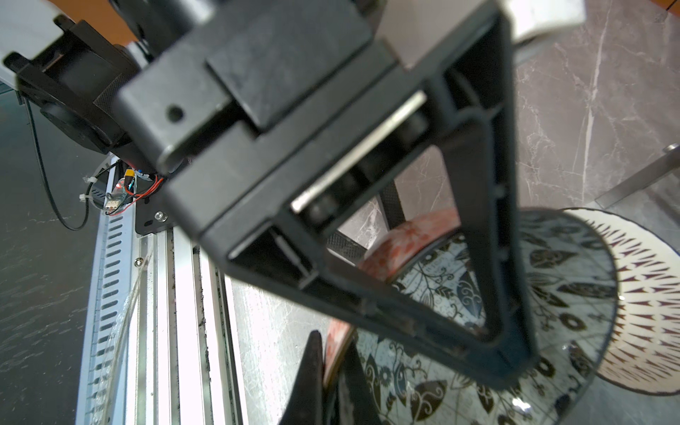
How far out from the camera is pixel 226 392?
0.708 ft

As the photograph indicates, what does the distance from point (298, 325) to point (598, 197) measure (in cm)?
33.8

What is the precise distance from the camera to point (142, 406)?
214mm

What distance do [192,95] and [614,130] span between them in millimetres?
446

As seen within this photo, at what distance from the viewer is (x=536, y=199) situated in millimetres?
261

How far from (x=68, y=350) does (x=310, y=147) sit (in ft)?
1.180

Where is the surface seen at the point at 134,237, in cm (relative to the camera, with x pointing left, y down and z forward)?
(23.9, 3.3, 28.7)

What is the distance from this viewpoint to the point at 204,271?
266 millimetres

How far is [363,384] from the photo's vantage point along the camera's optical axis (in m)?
0.067

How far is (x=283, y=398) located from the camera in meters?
0.208

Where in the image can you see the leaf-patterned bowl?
[559,295]

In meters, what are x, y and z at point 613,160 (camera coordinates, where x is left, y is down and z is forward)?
(-0.322, -0.050, 0.272)

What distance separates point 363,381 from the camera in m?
0.068

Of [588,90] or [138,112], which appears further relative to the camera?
[588,90]

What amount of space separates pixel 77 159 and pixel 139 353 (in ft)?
0.982

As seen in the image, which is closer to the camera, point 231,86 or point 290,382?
point 231,86

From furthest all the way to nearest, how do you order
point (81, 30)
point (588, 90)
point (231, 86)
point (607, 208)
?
point (588, 90) → point (607, 208) → point (81, 30) → point (231, 86)

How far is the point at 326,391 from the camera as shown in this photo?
7.0cm
